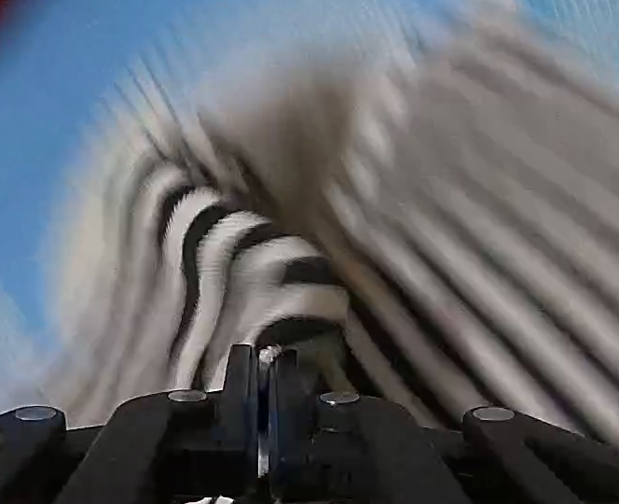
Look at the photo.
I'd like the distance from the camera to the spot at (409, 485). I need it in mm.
75
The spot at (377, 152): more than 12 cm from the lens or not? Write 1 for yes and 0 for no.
1
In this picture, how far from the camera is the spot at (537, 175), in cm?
24.8
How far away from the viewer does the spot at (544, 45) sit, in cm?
26.6
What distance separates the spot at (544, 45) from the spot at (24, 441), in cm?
25.3
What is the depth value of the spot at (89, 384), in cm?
35.3
